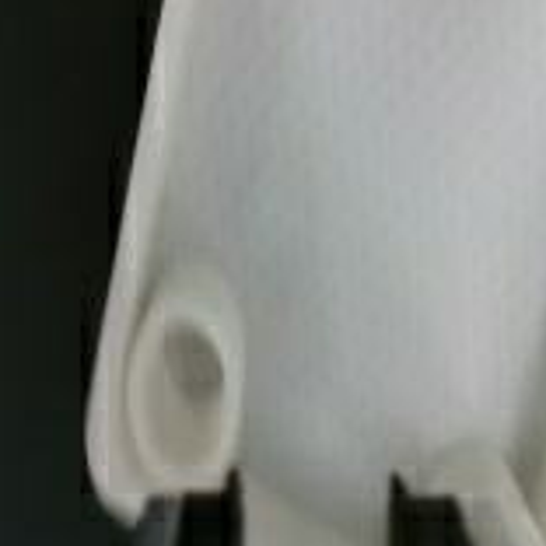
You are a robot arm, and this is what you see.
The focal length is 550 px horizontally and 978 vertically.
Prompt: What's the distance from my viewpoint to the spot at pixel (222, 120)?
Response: 0.175 meters

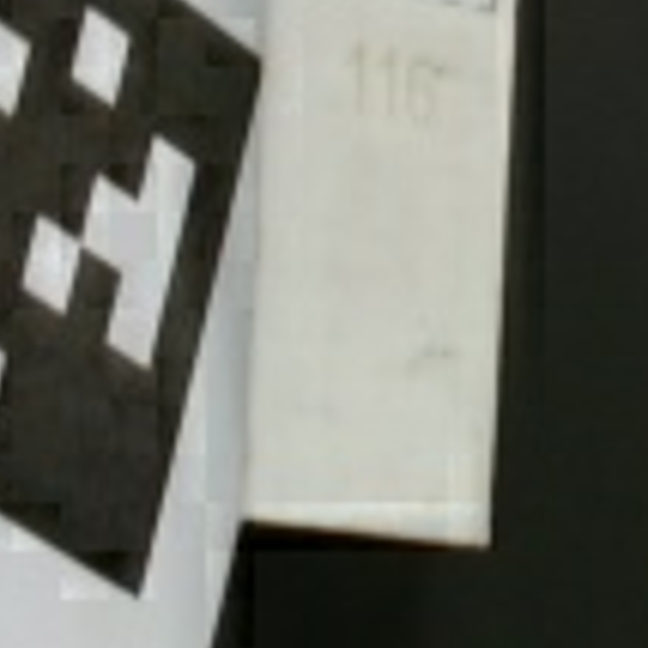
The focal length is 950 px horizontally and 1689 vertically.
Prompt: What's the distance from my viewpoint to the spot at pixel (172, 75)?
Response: 0.145 meters

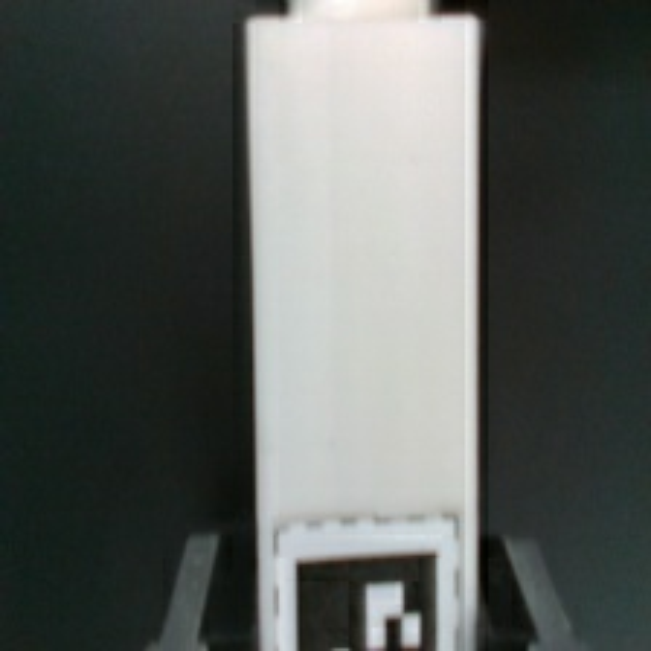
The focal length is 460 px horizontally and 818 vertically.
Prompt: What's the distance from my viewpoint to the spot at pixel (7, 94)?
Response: 0.086 meters

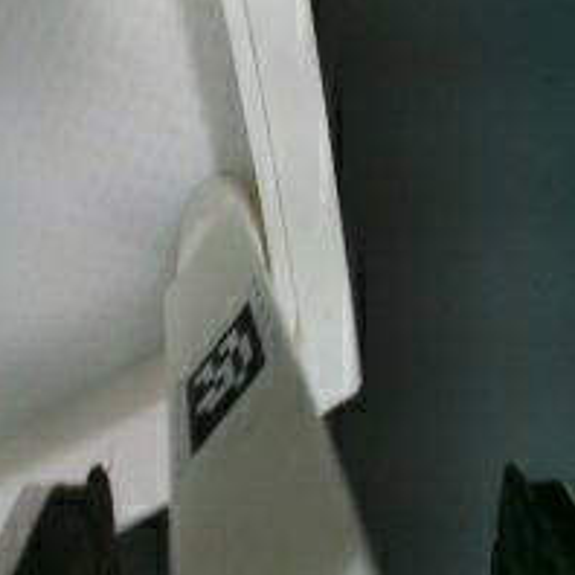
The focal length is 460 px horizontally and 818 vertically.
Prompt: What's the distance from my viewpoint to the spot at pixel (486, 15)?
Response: 0.199 meters

